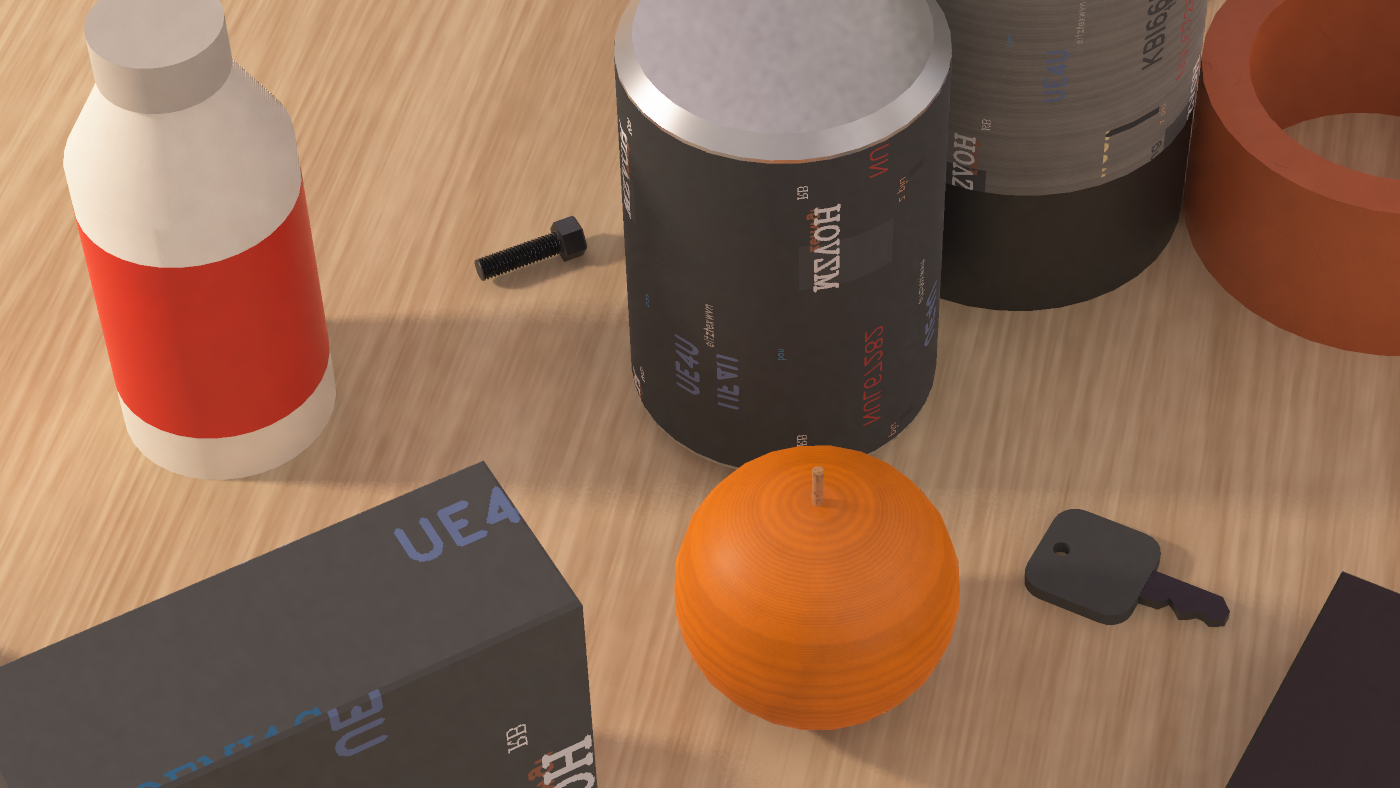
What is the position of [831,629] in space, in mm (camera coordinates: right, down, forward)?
(27, 49, 645)

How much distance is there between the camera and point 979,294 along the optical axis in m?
0.767

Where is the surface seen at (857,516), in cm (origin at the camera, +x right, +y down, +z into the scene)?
(3.3, 2.6, 65.2)

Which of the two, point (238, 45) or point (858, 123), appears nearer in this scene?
point (858, 123)

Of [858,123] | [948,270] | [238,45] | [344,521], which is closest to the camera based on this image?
[344,521]

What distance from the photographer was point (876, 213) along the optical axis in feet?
2.210

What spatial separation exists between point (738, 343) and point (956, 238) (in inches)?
3.26

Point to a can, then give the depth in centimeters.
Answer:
[783,217], 66.7 centimeters

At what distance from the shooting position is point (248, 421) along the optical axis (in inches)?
28.54

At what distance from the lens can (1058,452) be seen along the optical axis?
0.738m

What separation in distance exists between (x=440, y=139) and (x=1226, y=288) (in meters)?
0.208

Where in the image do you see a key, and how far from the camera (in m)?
[1111, 573], 0.708 m

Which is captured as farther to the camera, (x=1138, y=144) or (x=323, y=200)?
(x=323, y=200)

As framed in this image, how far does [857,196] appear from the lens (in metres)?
0.667

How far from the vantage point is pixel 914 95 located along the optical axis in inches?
26.10

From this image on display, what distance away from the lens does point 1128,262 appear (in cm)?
77.0

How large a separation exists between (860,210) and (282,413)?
15.2cm

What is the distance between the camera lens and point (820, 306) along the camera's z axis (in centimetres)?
68.8

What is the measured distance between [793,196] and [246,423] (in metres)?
0.149
